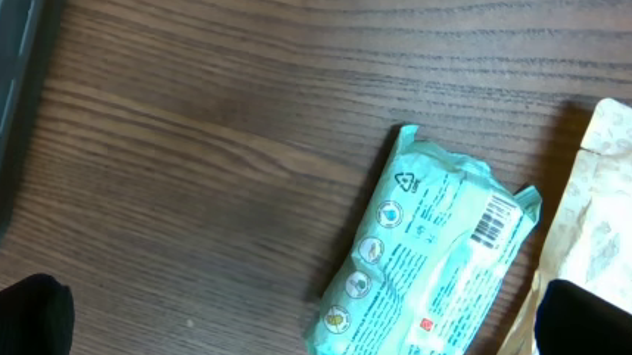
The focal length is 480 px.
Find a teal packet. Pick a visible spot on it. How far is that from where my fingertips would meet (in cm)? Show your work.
Where the fingertips would meet: at (293, 303), depth ≈ 9.5 cm
Teal packet: at (408, 296), depth ≈ 22.8 cm
Ahead = object depth - fingertip depth = 22.8 - 9.5 = 13.3 cm
Right of the fingertips ≈ 5.4 cm
Down from the fingertips ≈ 4.4 cm
Distance = sqrt(ahead^2 + right^2 + down^2) = sqrt(13.3^2 + 5.4^2 + 4.4^2) = 15.0 cm
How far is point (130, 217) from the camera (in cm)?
26.0
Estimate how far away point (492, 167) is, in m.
0.245
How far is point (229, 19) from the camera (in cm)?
24.8
